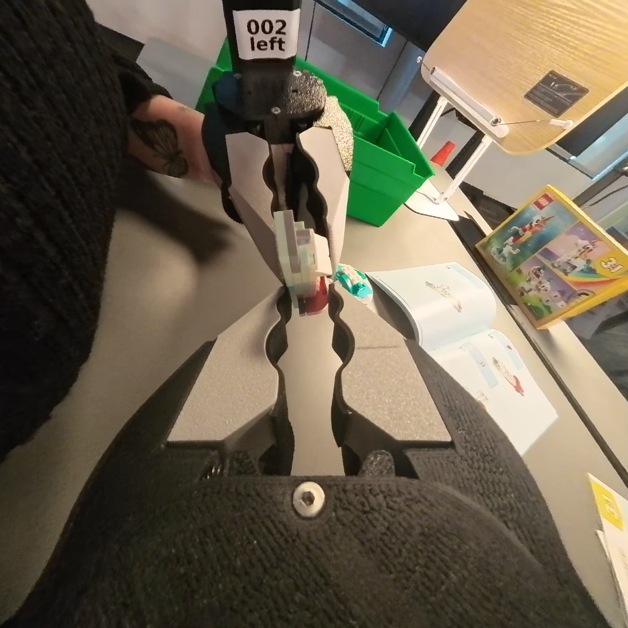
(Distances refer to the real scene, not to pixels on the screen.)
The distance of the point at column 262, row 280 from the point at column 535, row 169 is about 4.70 meters.
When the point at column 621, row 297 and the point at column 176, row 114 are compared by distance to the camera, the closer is the point at column 176, row 114.
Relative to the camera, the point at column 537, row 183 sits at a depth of 3.70 meters.
